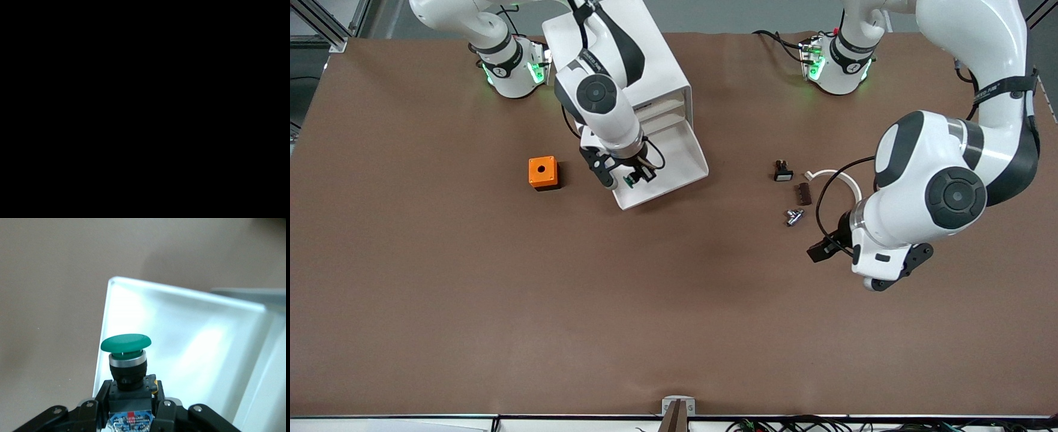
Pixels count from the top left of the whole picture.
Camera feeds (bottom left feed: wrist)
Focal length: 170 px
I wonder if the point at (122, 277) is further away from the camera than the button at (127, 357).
yes
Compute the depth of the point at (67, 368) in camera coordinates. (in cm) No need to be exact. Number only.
32
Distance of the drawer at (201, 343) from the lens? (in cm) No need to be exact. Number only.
28
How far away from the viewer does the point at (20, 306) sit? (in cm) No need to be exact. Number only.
29
